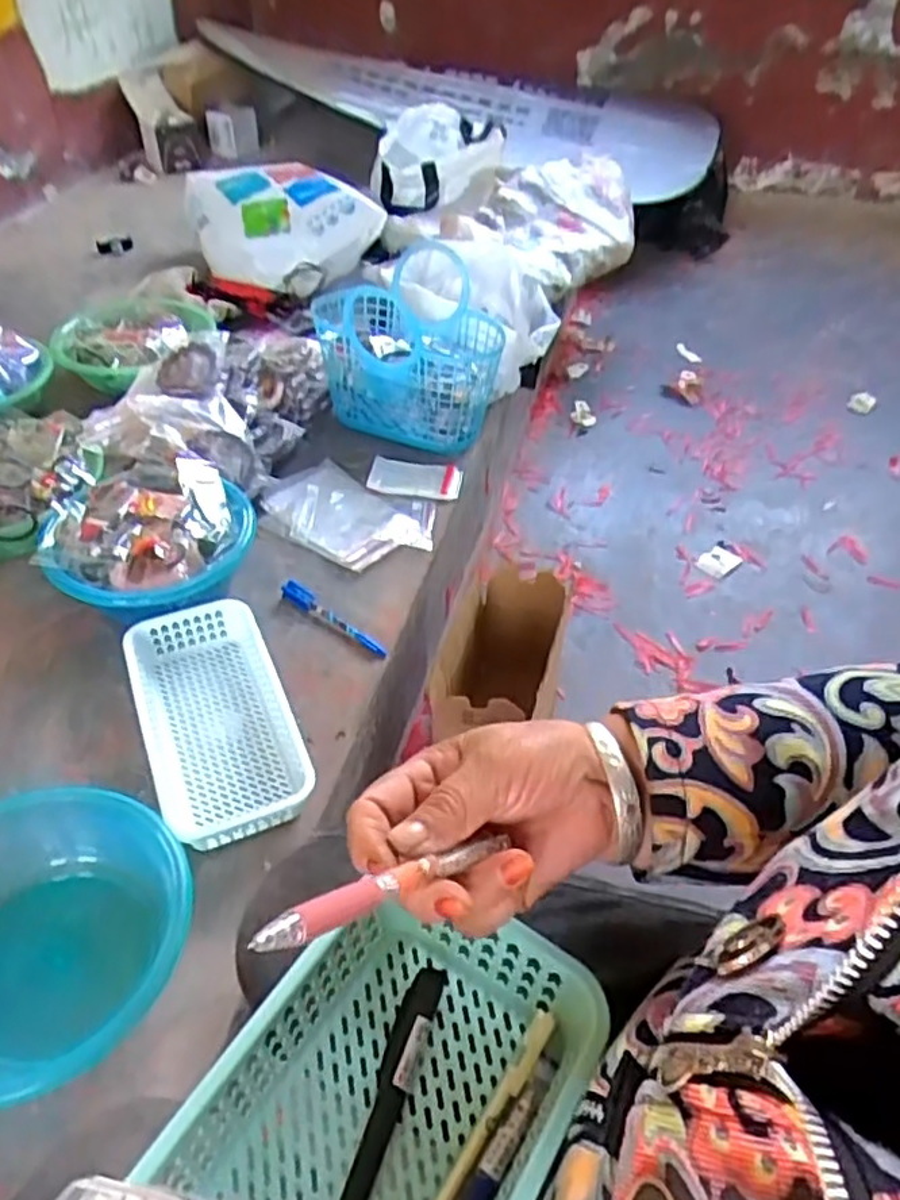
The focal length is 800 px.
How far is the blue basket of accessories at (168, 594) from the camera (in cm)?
92.5
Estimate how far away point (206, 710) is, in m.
0.755
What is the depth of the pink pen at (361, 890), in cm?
28.2
